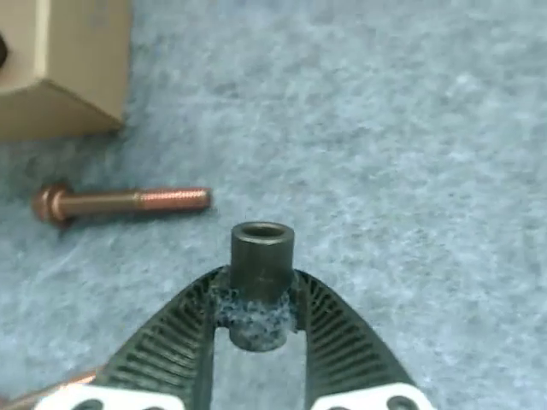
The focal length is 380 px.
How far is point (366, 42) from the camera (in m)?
0.160
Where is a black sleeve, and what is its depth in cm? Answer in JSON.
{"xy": [261, 256], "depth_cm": 10.2}
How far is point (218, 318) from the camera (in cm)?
10.5
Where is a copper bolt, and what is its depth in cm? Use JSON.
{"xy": [129, 202], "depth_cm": 16.2}
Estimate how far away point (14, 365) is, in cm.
17.1
